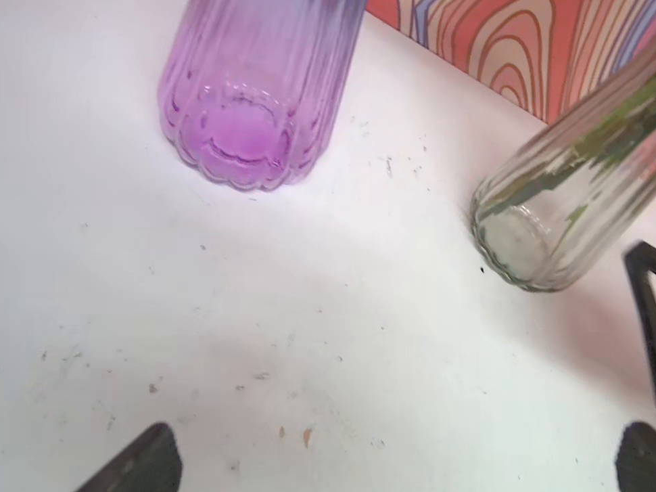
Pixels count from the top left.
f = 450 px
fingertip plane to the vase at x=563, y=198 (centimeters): 21.3
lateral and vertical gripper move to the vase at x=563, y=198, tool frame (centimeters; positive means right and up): (11.4, -5.5)
